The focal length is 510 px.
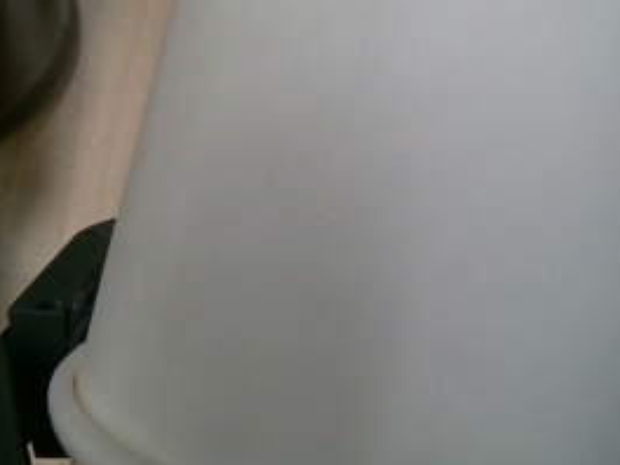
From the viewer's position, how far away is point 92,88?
0.544ft

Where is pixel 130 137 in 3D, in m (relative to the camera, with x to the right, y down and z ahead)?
(-0.060, -0.032, 0.165)

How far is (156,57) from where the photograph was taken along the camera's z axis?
174mm

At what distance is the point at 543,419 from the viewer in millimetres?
58

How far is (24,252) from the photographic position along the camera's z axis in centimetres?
14.8

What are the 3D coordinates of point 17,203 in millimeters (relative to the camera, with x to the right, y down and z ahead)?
(-92, -9, 151)

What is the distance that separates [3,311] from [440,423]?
0.449 feet

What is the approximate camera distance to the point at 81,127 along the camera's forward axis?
0.162 meters

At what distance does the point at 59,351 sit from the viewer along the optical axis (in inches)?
2.75

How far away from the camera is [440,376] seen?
2.23 inches

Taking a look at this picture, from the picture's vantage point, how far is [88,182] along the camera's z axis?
158 mm

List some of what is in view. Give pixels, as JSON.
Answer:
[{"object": "cup", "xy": [409, 245]}]

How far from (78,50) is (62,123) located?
2.7 cm
